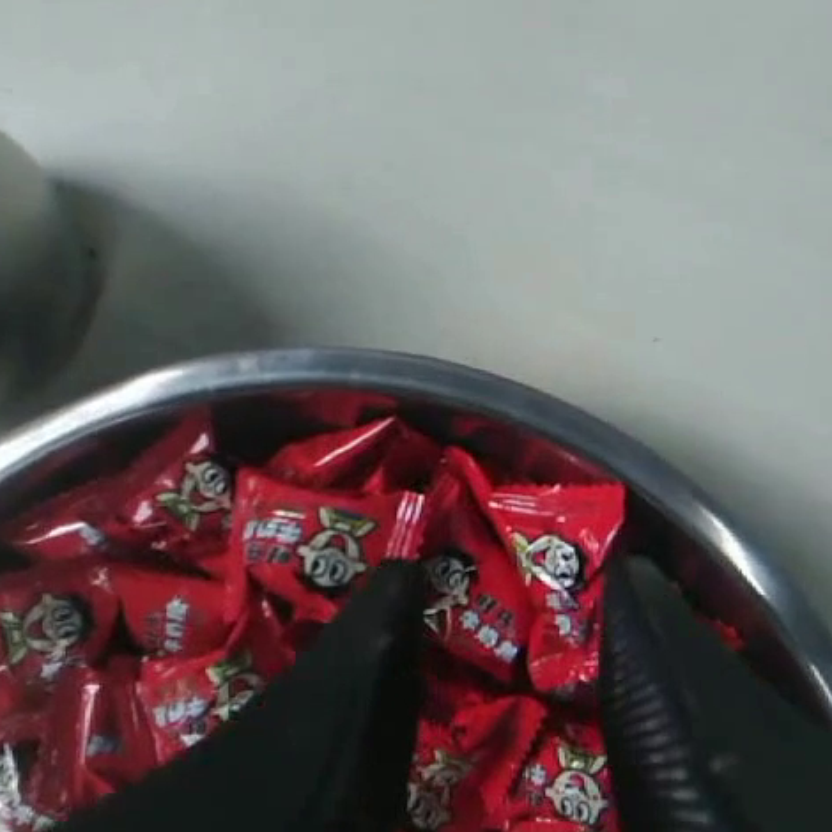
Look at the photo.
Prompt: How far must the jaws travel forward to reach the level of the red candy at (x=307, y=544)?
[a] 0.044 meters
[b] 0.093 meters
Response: [a]

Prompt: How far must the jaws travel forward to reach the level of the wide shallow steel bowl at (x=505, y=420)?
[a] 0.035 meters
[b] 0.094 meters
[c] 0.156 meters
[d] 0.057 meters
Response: [d]

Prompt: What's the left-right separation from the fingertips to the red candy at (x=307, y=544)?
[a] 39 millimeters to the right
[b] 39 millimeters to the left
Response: [b]

